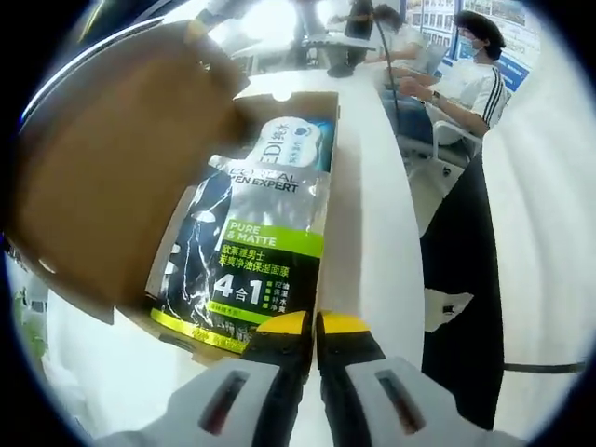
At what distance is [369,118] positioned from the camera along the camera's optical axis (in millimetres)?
331

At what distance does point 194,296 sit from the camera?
120 millimetres

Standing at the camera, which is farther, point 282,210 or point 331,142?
point 331,142

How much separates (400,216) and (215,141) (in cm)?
24.7

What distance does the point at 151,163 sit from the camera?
0.129 meters

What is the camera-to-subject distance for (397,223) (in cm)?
21.3

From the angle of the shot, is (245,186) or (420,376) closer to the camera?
(420,376)

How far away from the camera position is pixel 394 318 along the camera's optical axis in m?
0.162

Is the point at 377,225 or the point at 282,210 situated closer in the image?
the point at 282,210

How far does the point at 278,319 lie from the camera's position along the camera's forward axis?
98 millimetres

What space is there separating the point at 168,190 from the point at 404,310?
0.847 ft

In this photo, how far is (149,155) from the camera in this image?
0.125m

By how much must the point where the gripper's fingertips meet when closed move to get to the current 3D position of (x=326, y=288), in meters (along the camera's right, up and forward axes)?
(0.020, -0.008, 0.059)

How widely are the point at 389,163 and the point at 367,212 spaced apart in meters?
0.101

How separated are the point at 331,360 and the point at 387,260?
148mm

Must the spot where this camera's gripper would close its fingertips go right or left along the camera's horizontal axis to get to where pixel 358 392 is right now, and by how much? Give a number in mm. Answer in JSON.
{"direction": "right", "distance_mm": 19}

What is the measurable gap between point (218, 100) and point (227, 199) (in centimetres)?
15.5

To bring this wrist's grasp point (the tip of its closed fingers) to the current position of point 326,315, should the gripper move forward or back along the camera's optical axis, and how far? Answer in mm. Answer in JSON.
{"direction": "back", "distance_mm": 20}

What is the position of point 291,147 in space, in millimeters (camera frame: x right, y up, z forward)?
(-17, 82, 191)

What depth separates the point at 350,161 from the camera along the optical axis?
0.269 metres

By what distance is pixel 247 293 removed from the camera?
12.2cm

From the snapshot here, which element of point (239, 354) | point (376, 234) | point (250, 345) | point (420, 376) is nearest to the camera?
point (420, 376)

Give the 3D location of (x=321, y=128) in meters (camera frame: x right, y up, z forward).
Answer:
(0.015, 0.116, 0.211)

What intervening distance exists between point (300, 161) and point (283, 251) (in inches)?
3.59

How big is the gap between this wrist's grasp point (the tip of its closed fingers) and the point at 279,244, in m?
0.045

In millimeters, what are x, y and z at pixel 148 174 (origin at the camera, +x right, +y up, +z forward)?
(-143, 47, 128)

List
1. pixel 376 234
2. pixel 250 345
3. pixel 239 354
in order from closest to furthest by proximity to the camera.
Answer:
pixel 250 345 < pixel 239 354 < pixel 376 234
